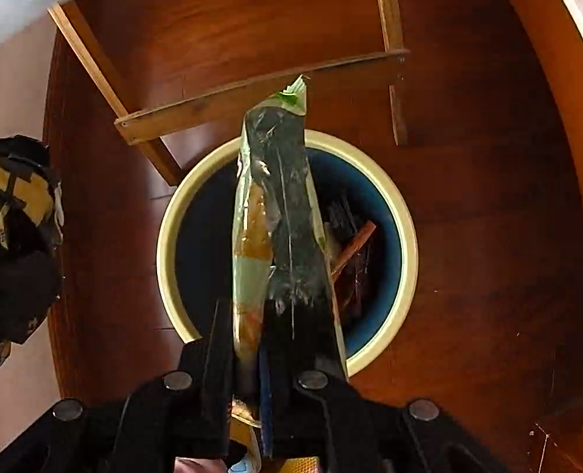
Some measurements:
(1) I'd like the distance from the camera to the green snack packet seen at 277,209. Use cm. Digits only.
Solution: 10.3
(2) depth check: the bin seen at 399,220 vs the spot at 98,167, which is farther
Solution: spot at 98,167
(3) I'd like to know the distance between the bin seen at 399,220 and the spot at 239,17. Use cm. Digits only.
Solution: 53.1
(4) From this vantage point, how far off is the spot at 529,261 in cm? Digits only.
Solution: 46.3
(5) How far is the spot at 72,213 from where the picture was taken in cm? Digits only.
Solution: 63.9
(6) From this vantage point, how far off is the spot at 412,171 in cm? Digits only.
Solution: 51.1
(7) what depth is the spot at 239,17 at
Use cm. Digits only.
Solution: 58.3
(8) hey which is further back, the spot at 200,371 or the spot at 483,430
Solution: spot at 483,430
